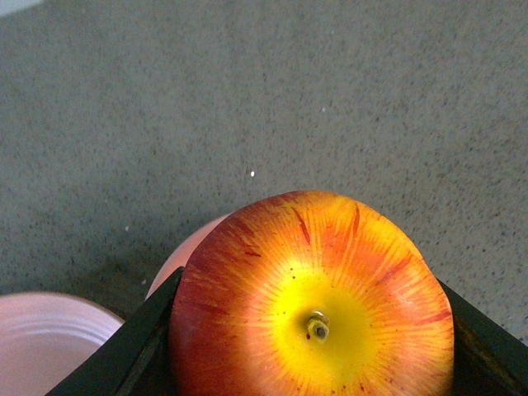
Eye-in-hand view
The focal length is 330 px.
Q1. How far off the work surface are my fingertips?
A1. ~127 millimeters

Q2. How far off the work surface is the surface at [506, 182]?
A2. ~0 millimeters

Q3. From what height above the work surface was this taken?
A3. ~228 millimeters

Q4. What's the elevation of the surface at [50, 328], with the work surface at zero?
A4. ~16 millimeters

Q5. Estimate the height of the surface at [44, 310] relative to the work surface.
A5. ~25 millimeters

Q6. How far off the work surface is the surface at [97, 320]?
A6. ~28 millimeters

